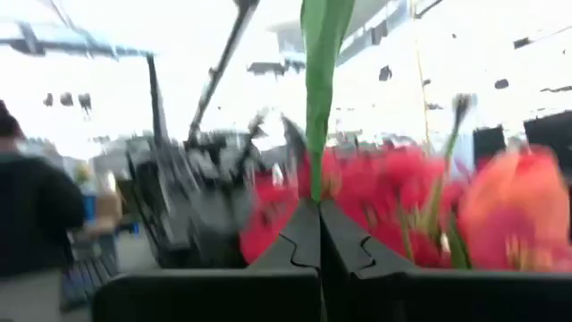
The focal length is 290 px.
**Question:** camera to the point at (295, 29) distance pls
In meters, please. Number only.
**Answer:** 3.311

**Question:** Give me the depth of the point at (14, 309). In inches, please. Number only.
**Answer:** 27.0

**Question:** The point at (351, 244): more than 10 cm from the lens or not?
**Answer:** no

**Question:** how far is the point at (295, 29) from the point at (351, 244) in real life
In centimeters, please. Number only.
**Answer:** 359.0

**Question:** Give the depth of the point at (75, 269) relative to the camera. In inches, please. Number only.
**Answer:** 36.0

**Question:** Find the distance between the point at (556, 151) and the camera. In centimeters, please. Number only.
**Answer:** 221.6

